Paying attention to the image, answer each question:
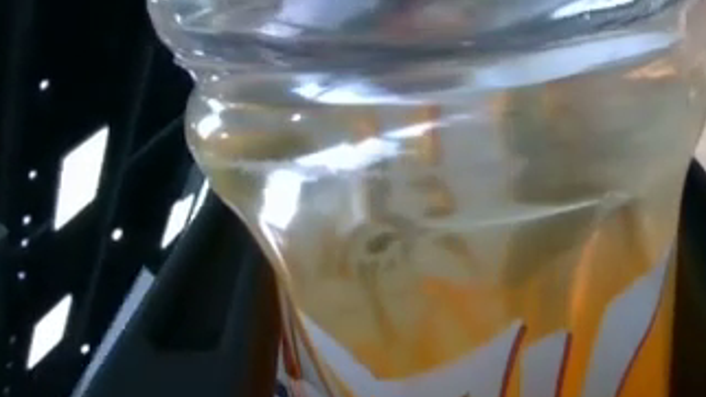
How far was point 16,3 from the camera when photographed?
123.61 inches

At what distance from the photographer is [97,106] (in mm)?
3979

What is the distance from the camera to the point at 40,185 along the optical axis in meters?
3.961

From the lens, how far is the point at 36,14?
10.680ft

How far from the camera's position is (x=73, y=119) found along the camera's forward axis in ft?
12.690

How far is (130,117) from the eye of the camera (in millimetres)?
4282
